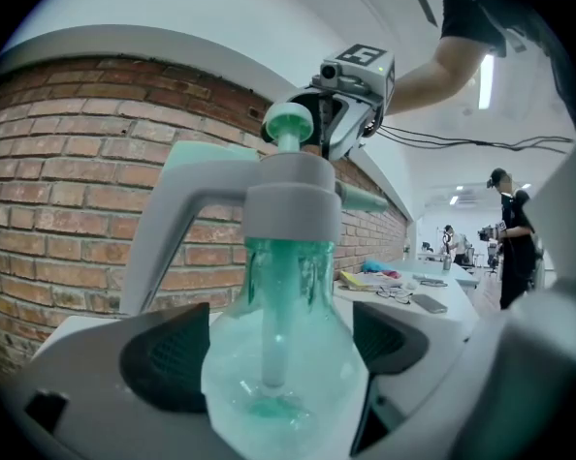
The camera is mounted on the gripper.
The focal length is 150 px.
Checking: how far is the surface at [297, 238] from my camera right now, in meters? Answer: around 0.083m
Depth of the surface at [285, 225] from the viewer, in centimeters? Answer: around 8.6cm
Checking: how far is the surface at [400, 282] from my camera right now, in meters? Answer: around 0.585m
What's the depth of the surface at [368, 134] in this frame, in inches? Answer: around 6.7in
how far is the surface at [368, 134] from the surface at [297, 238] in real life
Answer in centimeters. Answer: around 19.9cm
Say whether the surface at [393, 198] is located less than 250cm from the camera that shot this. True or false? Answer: true
